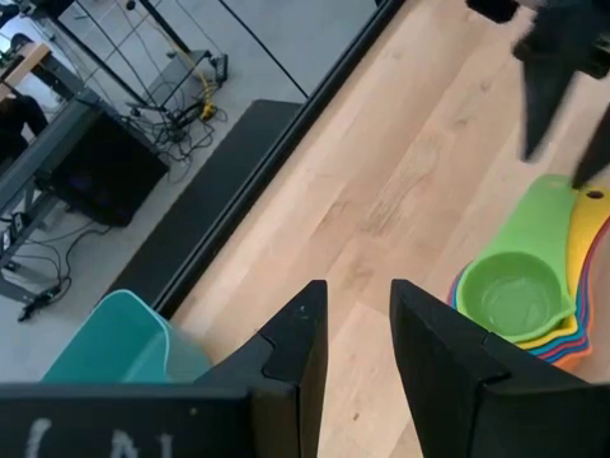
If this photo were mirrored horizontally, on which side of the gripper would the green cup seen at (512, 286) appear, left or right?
Left.

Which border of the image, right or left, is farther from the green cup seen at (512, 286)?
Left.

